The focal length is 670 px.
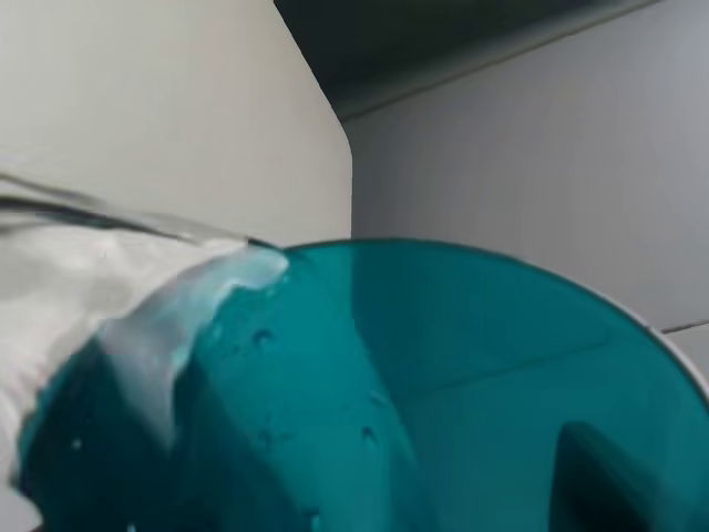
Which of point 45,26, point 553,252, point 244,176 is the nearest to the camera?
point 45,26

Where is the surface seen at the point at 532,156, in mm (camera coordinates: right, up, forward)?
(165, 104, 638)

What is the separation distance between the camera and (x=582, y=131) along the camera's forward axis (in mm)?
625

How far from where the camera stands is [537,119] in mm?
654

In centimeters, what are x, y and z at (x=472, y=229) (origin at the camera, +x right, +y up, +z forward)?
(10.9, 3.5, 63.6)

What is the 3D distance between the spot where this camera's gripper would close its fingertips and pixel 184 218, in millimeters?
239

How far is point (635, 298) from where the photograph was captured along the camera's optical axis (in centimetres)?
53.1

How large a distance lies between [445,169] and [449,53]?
0.475 feet

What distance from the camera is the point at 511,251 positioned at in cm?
60.6

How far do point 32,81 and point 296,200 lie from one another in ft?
0.744

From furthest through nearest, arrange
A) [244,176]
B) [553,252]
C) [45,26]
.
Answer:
[553,252] > [244,176] > [45,26]

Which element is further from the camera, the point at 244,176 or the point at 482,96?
the point at 482,96

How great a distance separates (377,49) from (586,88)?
9.05 inches

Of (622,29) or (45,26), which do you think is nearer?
(45,26)

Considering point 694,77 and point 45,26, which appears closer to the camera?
point 45,26

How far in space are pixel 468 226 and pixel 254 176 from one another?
0.276m

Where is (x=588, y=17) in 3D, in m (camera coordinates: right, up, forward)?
(0.228, 0.247, 0.671)

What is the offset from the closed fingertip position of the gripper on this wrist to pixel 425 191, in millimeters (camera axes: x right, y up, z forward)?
(67, 107, 562)

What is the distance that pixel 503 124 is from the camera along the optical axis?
66.9cm

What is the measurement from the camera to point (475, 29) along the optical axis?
0.715m

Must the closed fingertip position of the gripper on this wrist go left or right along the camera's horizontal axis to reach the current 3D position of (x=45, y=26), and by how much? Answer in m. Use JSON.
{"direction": "left", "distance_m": 0.131}

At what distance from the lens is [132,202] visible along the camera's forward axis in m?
0.301

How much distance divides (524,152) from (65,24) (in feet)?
1.478

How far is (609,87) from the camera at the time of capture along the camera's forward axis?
2.076 feet

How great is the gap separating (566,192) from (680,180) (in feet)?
0.299

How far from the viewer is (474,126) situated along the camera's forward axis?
685 mm
